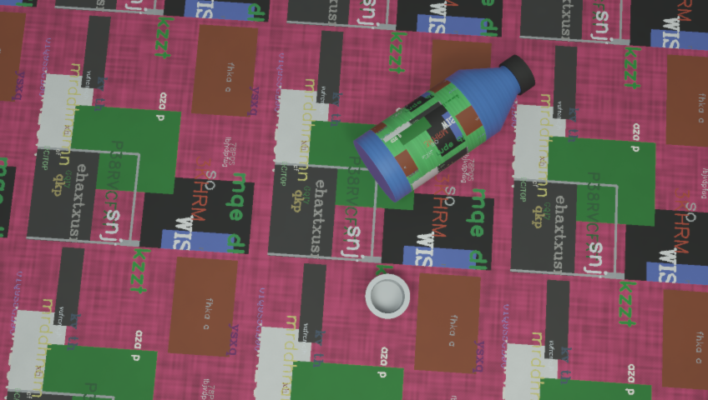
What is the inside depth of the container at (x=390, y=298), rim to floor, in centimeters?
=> 2 cm
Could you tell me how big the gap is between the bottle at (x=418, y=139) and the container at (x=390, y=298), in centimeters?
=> 6 cm
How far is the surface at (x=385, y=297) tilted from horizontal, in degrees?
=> 0°
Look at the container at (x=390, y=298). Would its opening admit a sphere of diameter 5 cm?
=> Nope
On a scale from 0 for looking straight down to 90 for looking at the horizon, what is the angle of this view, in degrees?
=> 8°
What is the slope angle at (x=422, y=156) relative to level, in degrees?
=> 29°
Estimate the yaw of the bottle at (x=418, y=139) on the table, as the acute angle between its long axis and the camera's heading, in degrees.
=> 56°
